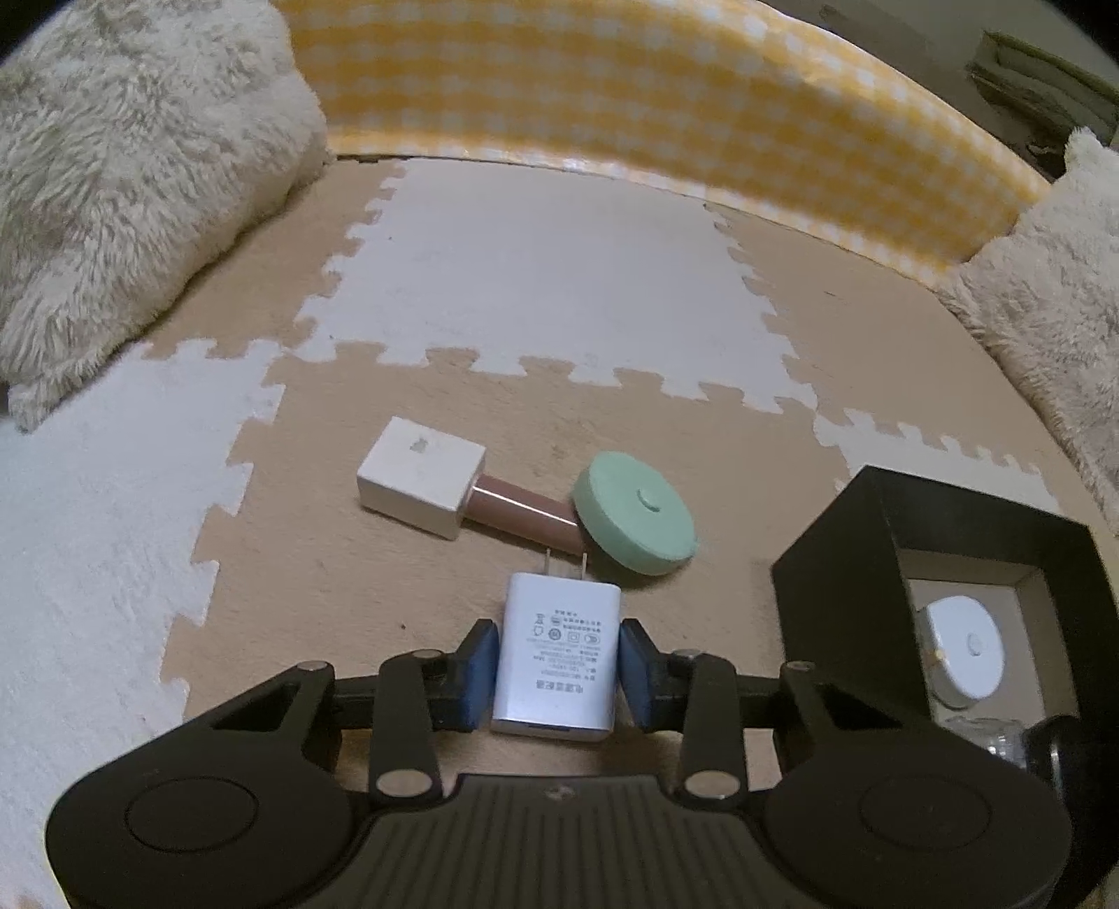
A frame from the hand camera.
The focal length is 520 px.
If the photo were rotated 90 degrees clockwise, would the white cube seen at column 417, row 475 appear below or above the green disc seen at column 635, row 516?
Answer:
above
If a plate must go to the right of both the white cube seen at column 417, row 475 and the green disc seen at column 635, row 516 in the image, which one must it go beside, the green disc seen at column 635, row 516 or the white cube seen at column 417, row 475?
Answer:
the green disc
If a banner gradually covered the image from the bottom up, which of the white cube seen at column 417, row 475 or the white plug-in charger seen at column 557, row 667 would be hidden first?
Answer:
the white plug-in charger
